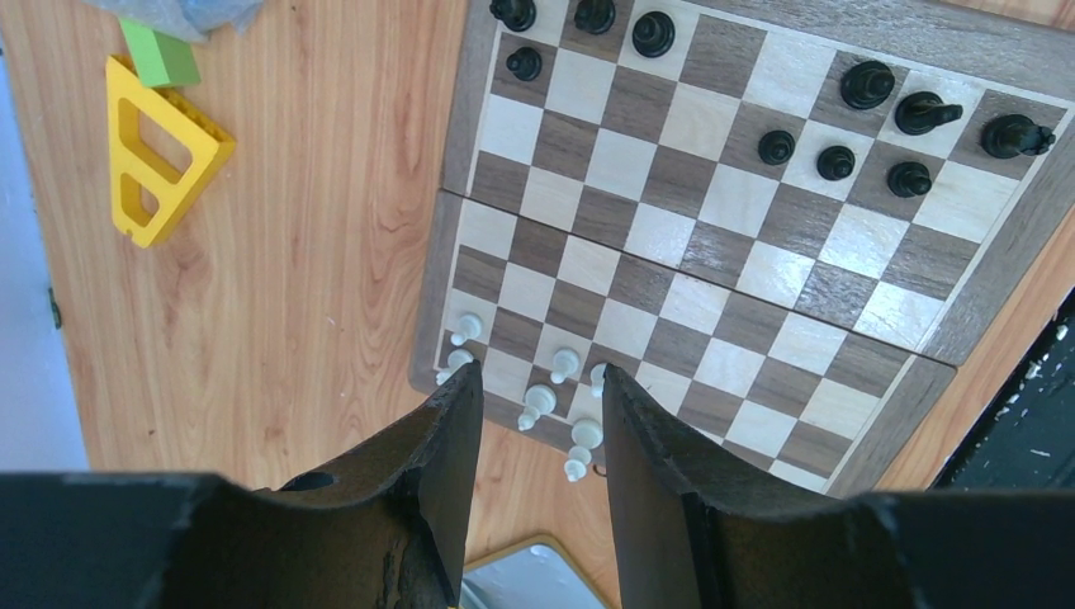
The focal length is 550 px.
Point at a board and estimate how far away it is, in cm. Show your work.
Location: (602, 161)
Opposite edges: (445, 170), (999, 306)
Size in the image = sqrt((999 - 445)**2 + (306 - 170)**2) = 570 px
Physical size ~ 28.6 cm
Distance = focal length * physical size / size in the image = 550 * 28.6 / 570 = 27.6 cm
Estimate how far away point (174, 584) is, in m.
0.03
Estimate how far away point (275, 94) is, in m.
0.35
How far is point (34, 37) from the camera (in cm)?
39.6
